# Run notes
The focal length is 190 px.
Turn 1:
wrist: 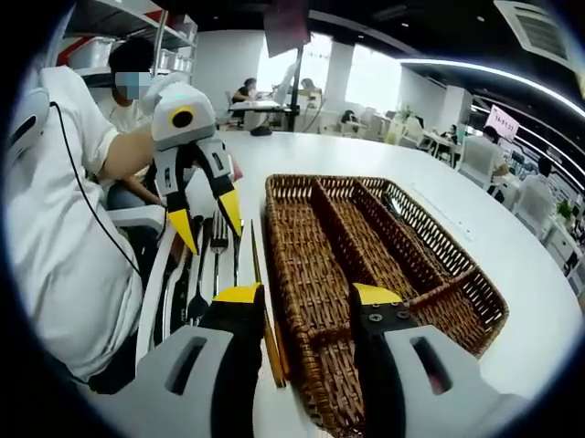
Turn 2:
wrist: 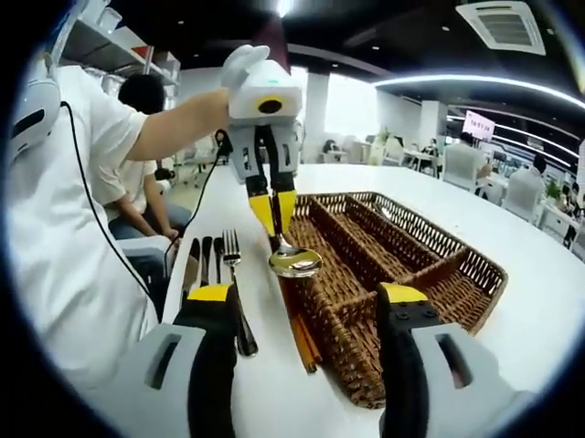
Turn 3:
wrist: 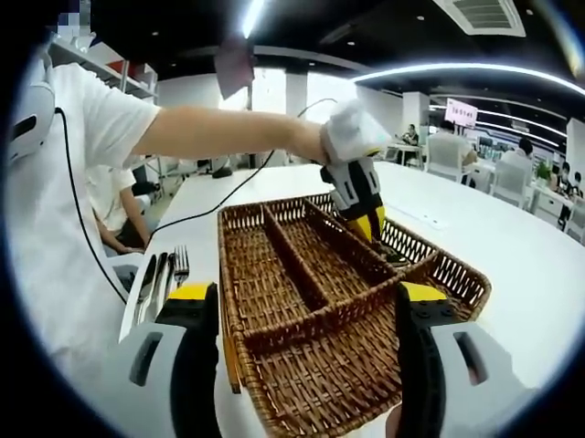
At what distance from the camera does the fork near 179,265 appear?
0.250 metres.
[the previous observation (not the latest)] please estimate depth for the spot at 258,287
0.217 metres.
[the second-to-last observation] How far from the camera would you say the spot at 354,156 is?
4.402 metres.
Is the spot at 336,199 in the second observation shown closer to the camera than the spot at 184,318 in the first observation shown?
No.
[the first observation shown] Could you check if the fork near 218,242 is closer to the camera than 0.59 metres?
Yes.
